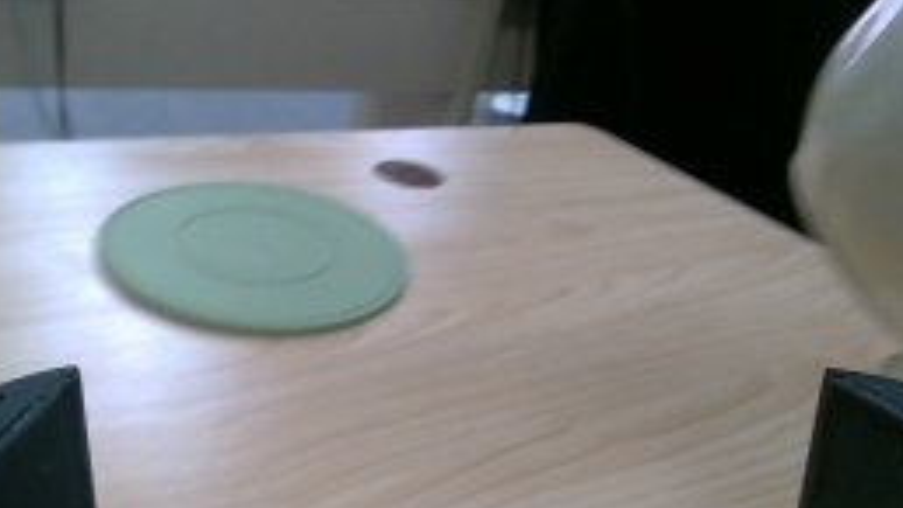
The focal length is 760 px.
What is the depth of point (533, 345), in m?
0.370
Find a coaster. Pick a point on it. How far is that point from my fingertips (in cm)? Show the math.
Where the fingertips would meet: at (443, 404), depth ~ 11.4 cm
Coaster: at (250, 257), depth ~ 38.6 cm
Ahead = object depth - fingertip depth = 38.6 - 11.4 = 27.2 cm
Right of the fingertips ~ -7.5 cm
Down from the fingertips ~ -5.7 cm
Total distance = sqrt(ahead**2 + right**2 + down**2) = sqrt(27.2**2 + (-7.5)**2 + (-5.7)**2) = 28.8 cm
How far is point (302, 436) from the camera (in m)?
0.289
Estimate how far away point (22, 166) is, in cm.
44.0
